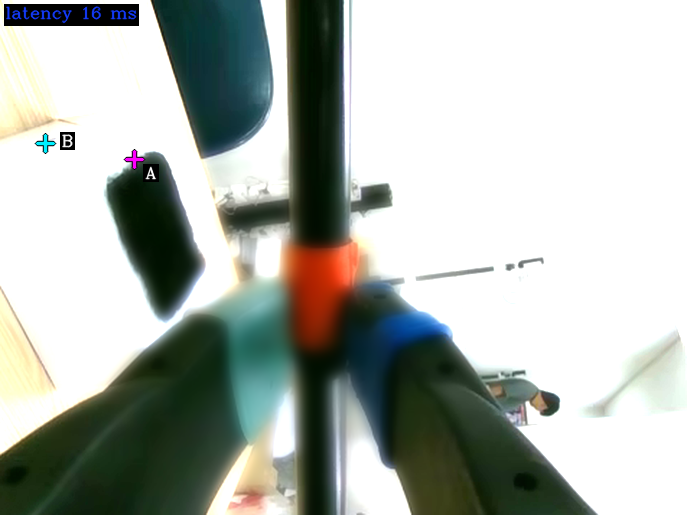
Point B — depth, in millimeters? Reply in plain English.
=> It's roughly 293 millimetres from the lens.
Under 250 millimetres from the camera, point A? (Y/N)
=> N
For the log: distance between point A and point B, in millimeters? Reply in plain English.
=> 70 millimetres or so.
